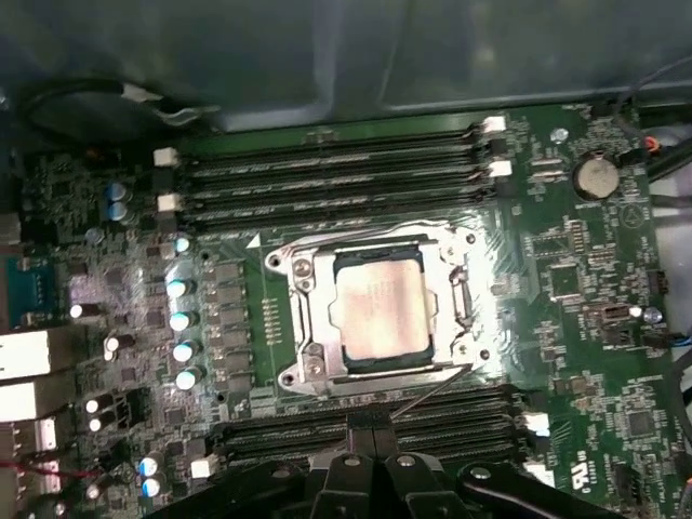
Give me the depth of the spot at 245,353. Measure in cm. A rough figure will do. ~19 cm
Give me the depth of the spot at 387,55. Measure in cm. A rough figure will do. ~15 cm
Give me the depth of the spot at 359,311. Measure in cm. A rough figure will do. ~20 cm
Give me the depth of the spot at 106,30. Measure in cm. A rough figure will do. ~13 cm
